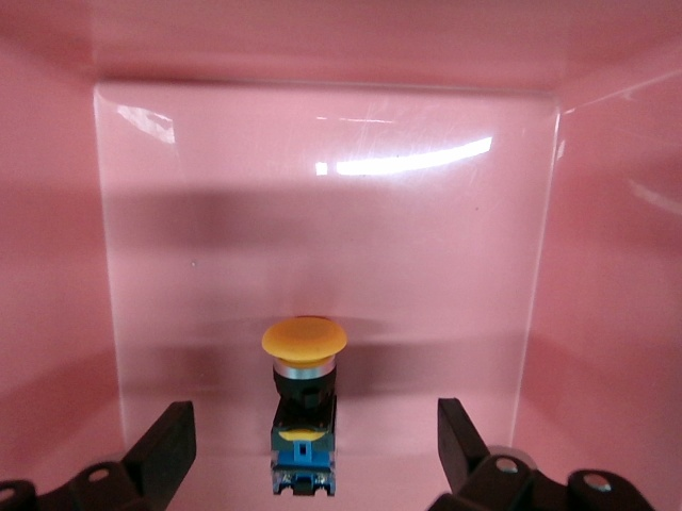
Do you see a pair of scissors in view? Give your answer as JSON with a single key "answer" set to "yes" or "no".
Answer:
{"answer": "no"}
Who's closer to the camera, the surface at (142, 270) or the surface at (35, 158)?
Answer:
surface at (35, 158)
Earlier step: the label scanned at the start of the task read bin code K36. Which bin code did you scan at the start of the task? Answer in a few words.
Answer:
Bin code K36
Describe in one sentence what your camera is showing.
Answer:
A push button with a yellow mushroom-shaped head and a black and blue body sits in a glossy pink bin, with two black gripper fingers at the bottom of the view.
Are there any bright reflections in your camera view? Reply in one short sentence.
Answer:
Yes, a bright white streak of light reflects off the glossy surface.
